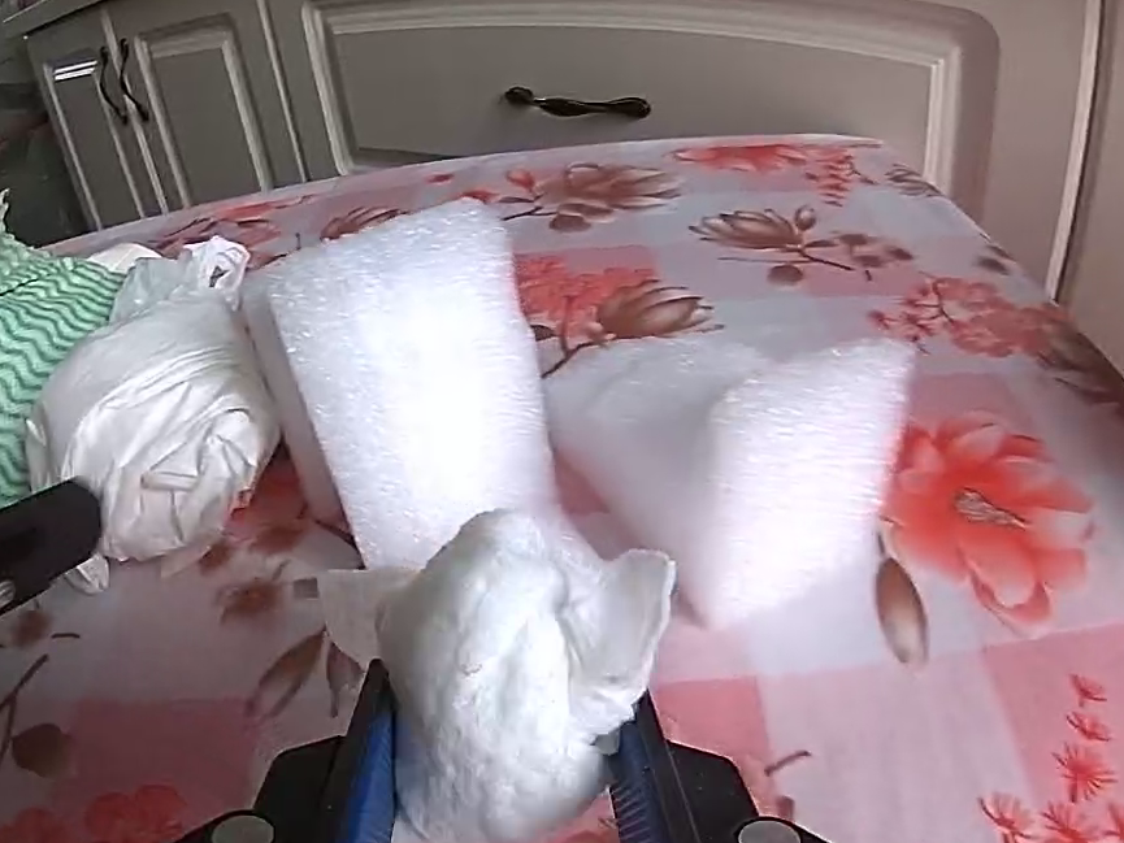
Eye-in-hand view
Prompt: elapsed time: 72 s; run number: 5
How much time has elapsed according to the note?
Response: 72 seconds have elapsed.

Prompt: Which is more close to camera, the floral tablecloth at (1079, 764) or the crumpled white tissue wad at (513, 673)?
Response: Closer: the crumpled white tissue wad

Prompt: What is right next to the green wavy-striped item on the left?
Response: A bundled white plastic bag is next to it.

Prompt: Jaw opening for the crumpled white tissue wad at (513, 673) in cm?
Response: Best guess: 3.5cm.

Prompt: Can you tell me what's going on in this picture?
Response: A gripper holds a crumpled white wad over a table with a floral cover, where white foam pieces, a white plastic bag bundle and something green and wavy-striped also sit, with cabinets behind.

